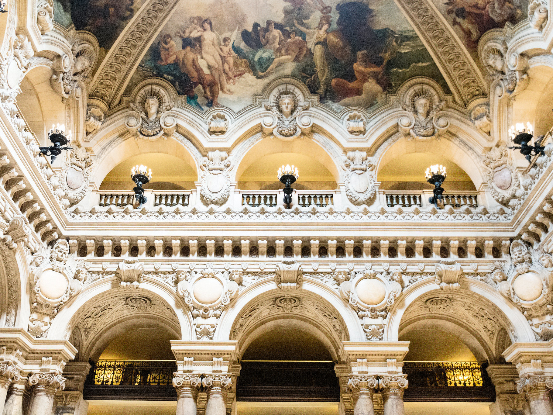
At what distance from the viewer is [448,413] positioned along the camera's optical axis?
13782 millimetres

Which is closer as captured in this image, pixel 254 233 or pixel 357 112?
pixel 254 233

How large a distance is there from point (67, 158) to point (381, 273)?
7765 millimetres

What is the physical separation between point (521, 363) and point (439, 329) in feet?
9.12

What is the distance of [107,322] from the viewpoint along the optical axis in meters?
13.0

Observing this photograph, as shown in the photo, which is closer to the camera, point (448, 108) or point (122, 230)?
point (122, 230)

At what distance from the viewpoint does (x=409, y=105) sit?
45.8ft

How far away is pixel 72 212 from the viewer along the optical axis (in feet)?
39.9

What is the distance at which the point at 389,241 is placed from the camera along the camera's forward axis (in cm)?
1181

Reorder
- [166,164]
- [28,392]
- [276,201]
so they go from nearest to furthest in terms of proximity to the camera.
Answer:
[28,392] → [276,201] → [166,164]

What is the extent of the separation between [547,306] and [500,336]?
6.32 feet

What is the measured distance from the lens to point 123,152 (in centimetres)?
1399

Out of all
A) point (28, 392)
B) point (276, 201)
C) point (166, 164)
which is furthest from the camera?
point (166, 164)

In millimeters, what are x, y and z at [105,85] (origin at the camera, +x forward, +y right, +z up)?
(13711, -4328, 3092)

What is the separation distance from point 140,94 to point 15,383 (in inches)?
294

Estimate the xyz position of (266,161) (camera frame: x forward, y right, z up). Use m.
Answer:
(15.38, -0.30, 1.29)

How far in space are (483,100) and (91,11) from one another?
31.8 ft

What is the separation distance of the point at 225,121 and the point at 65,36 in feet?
13.6

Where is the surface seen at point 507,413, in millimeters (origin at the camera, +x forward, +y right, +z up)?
(12077, 5131, -4576)

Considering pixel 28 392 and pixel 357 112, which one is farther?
pixel 357 112

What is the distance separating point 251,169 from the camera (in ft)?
51.2

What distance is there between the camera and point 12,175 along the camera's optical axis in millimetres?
9630

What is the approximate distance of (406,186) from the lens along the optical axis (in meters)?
15.5
